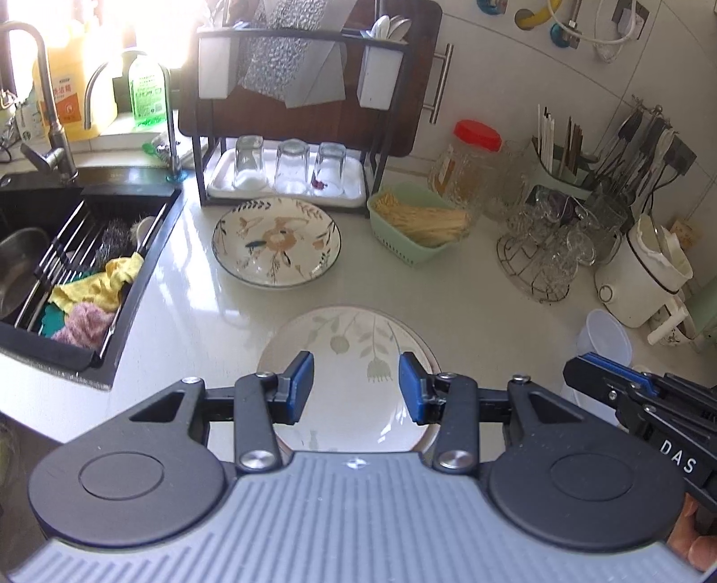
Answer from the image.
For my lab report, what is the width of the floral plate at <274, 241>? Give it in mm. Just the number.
186
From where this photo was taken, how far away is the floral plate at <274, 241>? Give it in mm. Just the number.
496
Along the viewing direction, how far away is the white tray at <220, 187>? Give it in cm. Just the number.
54.9
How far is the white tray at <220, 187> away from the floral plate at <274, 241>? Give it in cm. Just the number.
16.9
